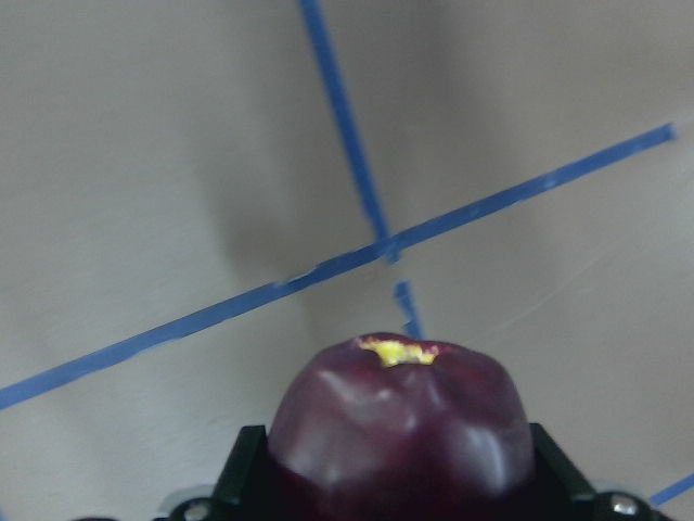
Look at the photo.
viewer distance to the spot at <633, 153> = 304 mm
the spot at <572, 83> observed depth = 288 mm
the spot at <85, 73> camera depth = 237 mm
